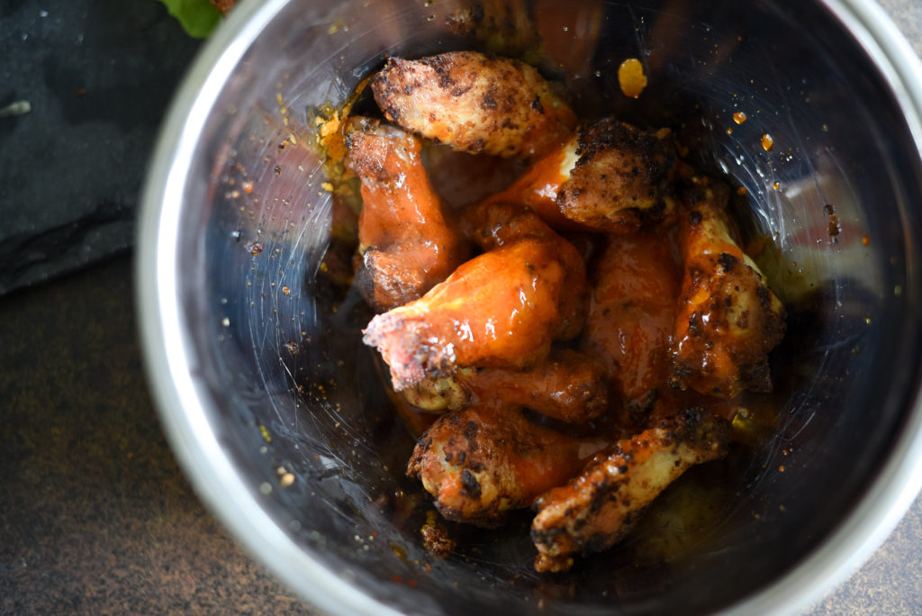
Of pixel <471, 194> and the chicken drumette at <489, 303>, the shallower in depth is the chicken drumette at <489, 303>.
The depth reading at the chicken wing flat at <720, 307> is 14 inches.
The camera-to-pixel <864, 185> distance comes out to 13 inches.
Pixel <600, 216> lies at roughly 15 inches from the camera.
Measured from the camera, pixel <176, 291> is 12 inches away.
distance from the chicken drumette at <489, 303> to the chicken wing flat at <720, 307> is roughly 3 inches
